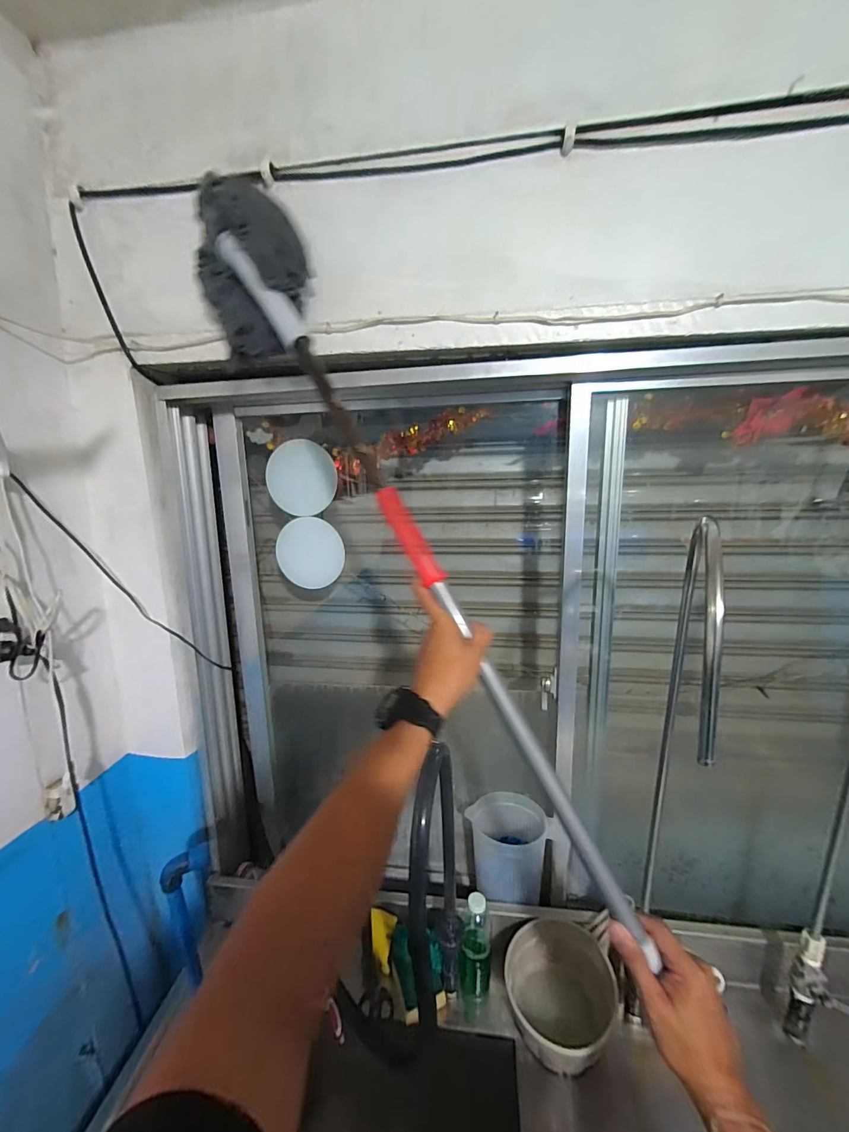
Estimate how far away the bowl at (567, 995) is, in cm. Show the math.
Edges: (560, 917), (560, 1075)
Real size ≈ 26.1 cm
Size in the image = 1075 - 917 = 158 px
Focal length ≈ 410 px
Depth = focal length × real size / size in the image = 410 × 26.1 / 158 = 67.7 cm
